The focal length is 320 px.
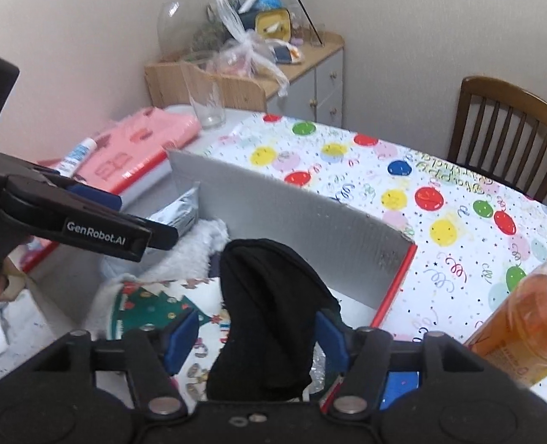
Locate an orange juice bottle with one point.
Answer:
(540, 316)

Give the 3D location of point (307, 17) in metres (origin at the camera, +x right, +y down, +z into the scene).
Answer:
(0.118, -0.684, 0.884)

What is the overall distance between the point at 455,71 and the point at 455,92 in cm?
7.5

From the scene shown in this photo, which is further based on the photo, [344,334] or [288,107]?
[288,107]

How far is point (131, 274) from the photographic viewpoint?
0.284 m

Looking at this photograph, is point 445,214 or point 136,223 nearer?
point 136,223

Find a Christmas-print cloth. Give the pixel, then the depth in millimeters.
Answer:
(165,304), 229 millimeters

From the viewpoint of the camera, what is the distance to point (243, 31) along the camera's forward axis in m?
0.660

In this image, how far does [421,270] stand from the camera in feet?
1.053

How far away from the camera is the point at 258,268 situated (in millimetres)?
195

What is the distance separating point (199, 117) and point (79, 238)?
1.539 ft

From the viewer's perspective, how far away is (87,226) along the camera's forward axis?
0.137 meters

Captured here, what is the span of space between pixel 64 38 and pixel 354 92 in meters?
0.959

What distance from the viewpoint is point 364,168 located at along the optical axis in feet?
1.487

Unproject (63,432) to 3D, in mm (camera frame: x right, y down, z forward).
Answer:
(-40, 40, 40)

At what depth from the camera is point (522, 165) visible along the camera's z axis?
2.769 feet

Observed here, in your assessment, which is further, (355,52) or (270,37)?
(355,52)

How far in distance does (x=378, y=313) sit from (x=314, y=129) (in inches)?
16.80

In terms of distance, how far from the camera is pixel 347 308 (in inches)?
11.56

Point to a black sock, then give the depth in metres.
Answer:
(269, 316), 0.190 metres
